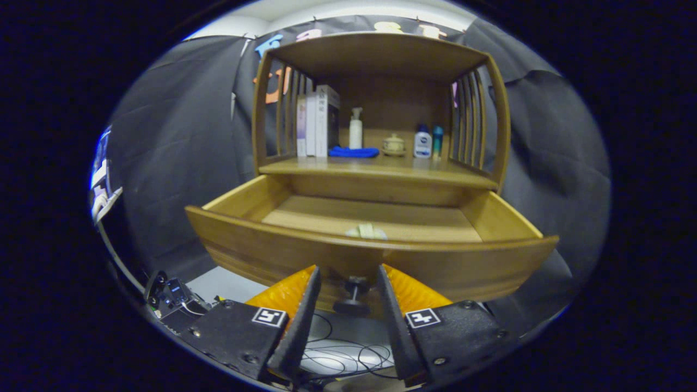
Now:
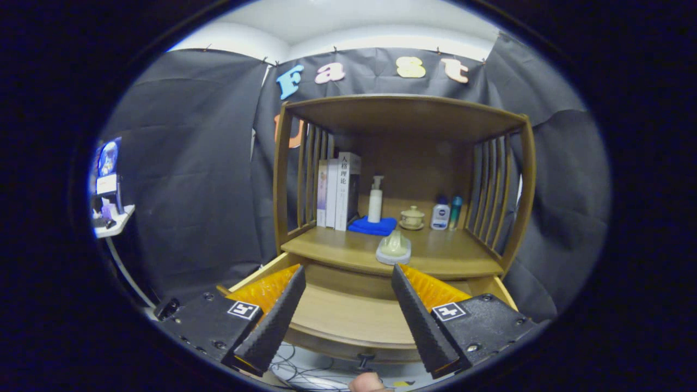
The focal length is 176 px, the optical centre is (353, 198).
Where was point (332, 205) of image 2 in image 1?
[312, 133]
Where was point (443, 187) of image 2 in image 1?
[423, 120]
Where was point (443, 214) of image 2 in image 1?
[425, 141]
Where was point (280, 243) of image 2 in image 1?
[260, 165]
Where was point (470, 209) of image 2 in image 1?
[452, 139]
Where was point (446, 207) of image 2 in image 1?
[428, 135]
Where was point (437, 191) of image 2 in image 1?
[417, 122]
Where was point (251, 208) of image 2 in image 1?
[234, 166]
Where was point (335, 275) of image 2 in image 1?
[319, 202]
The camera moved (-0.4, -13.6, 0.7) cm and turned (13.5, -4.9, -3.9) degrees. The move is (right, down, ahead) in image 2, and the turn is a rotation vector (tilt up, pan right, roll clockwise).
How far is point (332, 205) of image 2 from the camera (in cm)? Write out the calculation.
In image 1: (312, 133)
Lens distortion: too large to triangulate
Estimated depth ~ 54.1 cm
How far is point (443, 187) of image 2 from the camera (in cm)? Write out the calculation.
In image 1: (423, 120)
Lens distortion: too large to triangulate
Estimated depth ~ 58.1 cm
